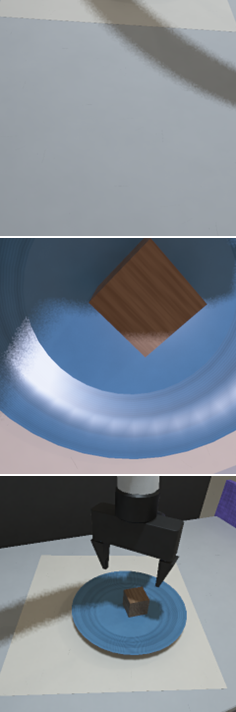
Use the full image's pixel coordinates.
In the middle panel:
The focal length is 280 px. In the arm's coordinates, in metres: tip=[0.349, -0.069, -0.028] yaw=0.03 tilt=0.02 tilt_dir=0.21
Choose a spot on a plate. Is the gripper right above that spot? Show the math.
Plate: at (94, 371)
Where the gripper would land: (132, 344)
Gap right in the picture ≈ -0.031 m
Gap up in the picture ≈ -0.042 m
Picture right, in the arm's axes = (cos(yaw), sin(yaw)) = (cos(0.03), sin(0.03)) = (1.000, 0.030)
Picture up, in the arm's axes = (-sin(yaw), cos(yaw)) = (-0.030, 1.000)
Move = gap right · picture right + gap up · picture up = -0.031 · (1.000, 0.030) + (-0.042) · (-0.030, 1.000) = (-0.030, -0.043) m
Target = tip + move = (0.349, -0.069) + (-0.030, -0.043) = (0.319, -0.112) m
Length of the move = √((-0.030)² + (-0.043)²) = 0.052 m
Lined up (within 0.02 m)? 0.052 ≥ 0.02, so no
